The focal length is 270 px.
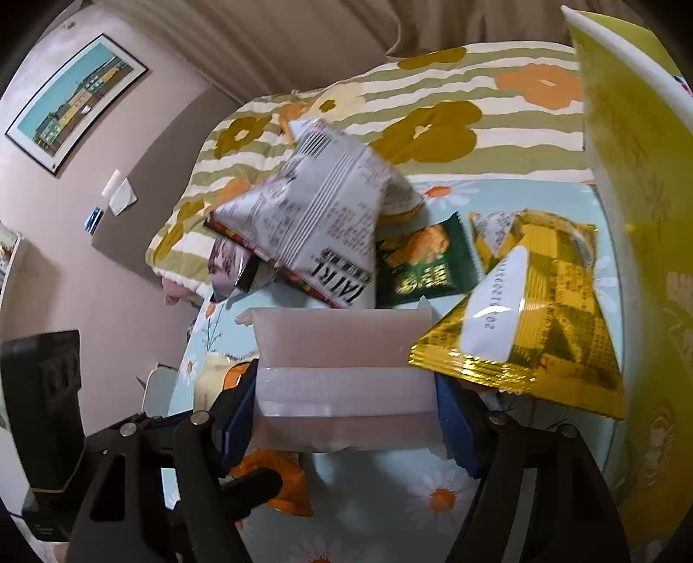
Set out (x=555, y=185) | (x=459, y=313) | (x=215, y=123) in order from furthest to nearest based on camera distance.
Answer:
(x=215, y=123) → (x=555, y=185) → (x=459, y=313)

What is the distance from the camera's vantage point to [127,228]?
84.0 centimetres

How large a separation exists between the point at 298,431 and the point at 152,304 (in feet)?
4.37

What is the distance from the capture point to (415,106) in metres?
0.55

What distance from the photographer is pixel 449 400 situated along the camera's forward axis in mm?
82

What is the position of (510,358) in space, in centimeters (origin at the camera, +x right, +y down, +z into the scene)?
(5.3, 2.1, 7.2)

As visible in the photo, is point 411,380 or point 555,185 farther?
point 555,185

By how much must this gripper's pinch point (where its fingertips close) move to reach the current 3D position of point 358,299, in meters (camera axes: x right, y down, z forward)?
(0.005, -0.034, 0.013)

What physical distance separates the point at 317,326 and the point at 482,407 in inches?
2.74

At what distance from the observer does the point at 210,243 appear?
67.4 cm

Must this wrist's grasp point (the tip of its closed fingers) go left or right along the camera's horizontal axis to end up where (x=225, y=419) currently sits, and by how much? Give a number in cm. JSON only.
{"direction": "left", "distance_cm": 3.9}

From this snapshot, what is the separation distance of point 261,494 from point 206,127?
1.51 metres

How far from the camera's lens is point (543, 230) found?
79mm

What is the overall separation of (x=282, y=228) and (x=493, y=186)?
0.522ft

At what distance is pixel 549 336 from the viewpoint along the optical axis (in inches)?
2.57

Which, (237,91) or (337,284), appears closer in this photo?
(337,284)

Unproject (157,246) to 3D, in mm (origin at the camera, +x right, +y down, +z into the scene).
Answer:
(-754, -191, 850)

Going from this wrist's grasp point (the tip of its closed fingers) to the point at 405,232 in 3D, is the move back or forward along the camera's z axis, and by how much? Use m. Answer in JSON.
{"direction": "forward", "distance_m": 0.035}

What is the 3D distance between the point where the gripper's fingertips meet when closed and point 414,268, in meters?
0.07

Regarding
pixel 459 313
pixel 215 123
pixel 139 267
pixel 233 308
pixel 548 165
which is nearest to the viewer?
pixel 459 313

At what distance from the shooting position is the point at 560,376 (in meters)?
0.06

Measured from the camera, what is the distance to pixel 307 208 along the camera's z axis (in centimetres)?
11.5

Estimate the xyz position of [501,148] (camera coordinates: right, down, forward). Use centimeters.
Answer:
(28.6, -26.9, 37.4)

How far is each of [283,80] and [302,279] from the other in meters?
1.58

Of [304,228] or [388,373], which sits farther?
[304,228]

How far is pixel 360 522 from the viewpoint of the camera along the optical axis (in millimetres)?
111

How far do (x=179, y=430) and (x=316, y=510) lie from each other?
0.12m
